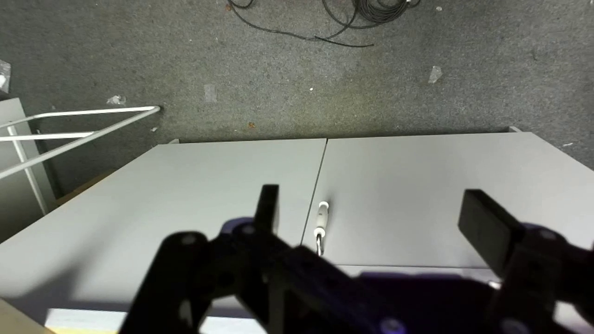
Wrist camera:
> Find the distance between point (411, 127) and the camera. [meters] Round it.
1.24
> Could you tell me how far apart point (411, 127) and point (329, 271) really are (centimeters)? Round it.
123
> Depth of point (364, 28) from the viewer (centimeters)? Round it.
116
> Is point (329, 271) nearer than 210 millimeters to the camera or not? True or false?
True
